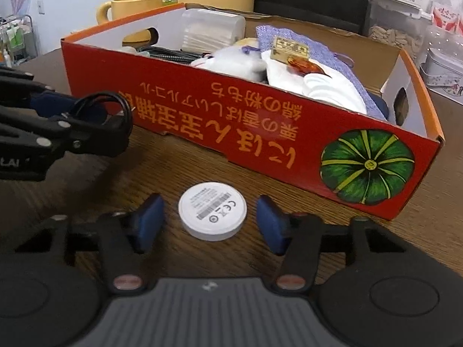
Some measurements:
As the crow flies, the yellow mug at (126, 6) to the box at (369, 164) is 43.1 cm.
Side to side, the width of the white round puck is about 3.9 cm.
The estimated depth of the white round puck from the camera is 15.7 cm.
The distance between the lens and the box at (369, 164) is 14.3 cm.
